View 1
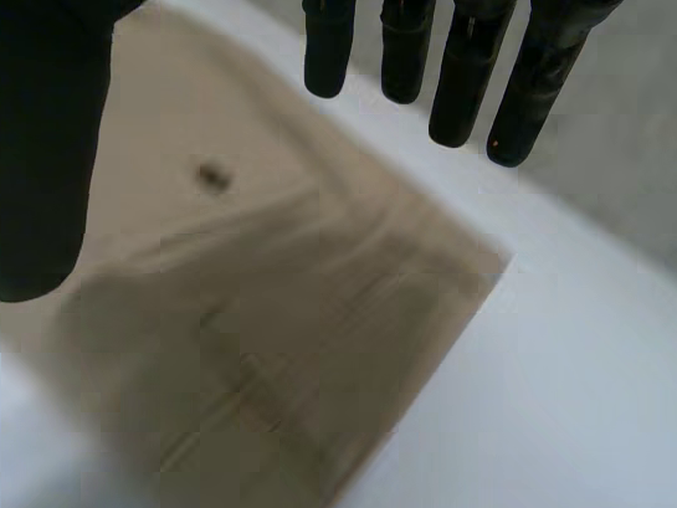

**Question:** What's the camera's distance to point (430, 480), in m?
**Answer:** Approximately 0.193 metres

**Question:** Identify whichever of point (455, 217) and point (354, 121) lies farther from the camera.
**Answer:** Point (354, 121)

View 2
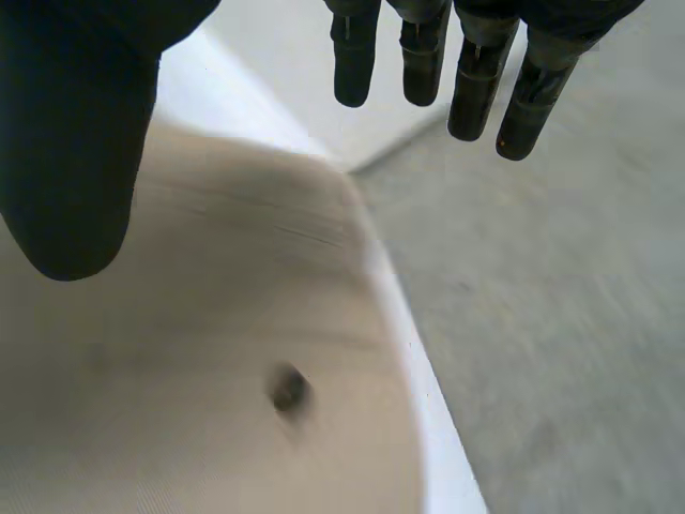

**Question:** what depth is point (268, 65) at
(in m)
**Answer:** Approximately 0.679 metres

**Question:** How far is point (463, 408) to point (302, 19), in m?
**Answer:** Approximately 0.628 metres

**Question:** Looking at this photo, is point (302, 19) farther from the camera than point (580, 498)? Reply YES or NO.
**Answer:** YES

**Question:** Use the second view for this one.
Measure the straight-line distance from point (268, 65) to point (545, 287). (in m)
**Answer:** Approximately 0.548 metres

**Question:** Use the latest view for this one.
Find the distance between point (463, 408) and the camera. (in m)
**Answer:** Approximately 0.603 metres

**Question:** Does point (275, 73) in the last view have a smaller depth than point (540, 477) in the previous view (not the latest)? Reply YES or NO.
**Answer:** NO

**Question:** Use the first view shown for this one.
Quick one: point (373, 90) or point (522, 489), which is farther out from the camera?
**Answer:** Point (373, 90)

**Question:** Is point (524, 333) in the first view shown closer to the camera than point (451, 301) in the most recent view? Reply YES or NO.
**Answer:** YES

